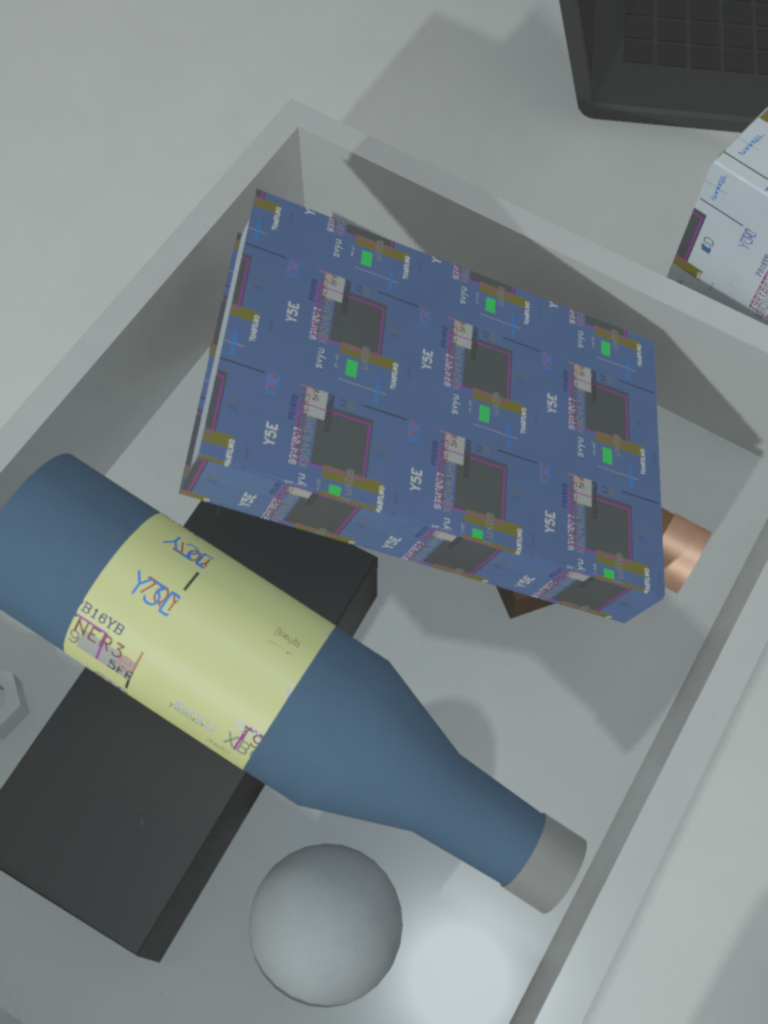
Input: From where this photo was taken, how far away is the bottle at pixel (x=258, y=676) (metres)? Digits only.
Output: 0.364
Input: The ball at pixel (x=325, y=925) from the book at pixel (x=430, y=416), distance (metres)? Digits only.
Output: 0.185
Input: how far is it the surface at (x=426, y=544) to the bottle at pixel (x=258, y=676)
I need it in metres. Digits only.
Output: 0.078
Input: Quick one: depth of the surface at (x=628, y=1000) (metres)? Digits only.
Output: 0.424
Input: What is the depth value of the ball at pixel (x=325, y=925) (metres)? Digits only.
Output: 0.379
